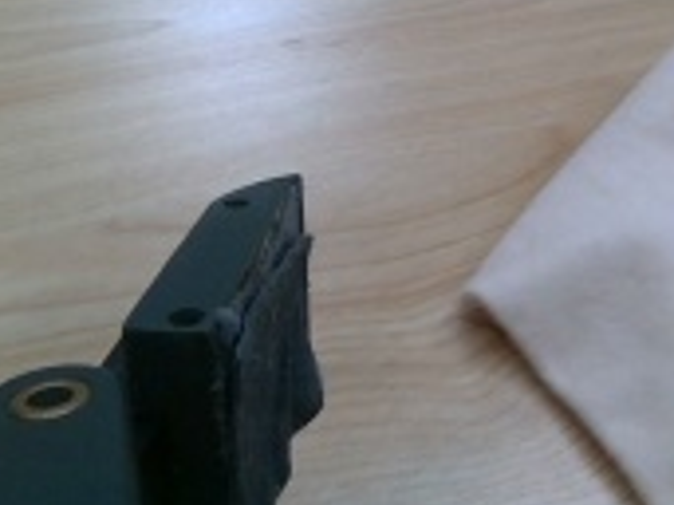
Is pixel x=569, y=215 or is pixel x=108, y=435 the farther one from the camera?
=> pixel x=569, y=215
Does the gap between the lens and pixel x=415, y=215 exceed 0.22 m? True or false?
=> false
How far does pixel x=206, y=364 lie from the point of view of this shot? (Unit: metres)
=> 0.074 m
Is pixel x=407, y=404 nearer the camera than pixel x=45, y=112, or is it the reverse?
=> pixel x=407, y=404
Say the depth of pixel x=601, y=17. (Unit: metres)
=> 0.217 m
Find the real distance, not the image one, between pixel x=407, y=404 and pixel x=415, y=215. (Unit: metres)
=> 0.042 m
